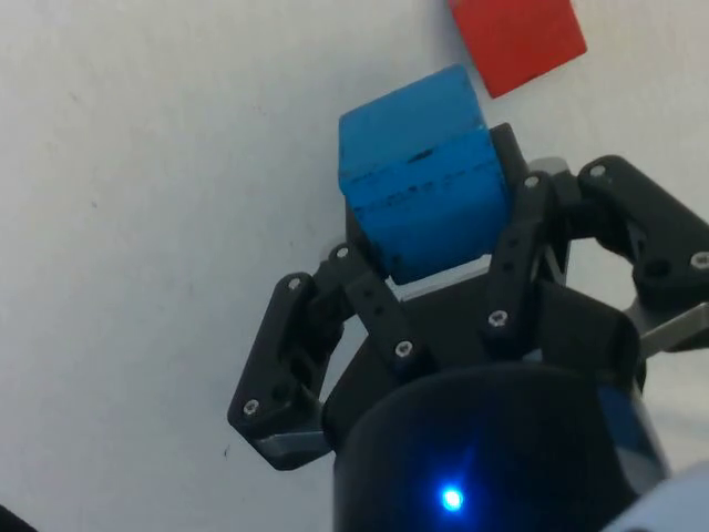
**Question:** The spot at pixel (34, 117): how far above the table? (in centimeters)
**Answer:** 0.0

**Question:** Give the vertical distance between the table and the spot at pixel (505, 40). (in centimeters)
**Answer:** 4.7

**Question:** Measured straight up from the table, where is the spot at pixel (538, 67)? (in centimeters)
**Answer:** 4.7

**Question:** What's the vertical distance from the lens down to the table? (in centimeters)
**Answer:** 36.5

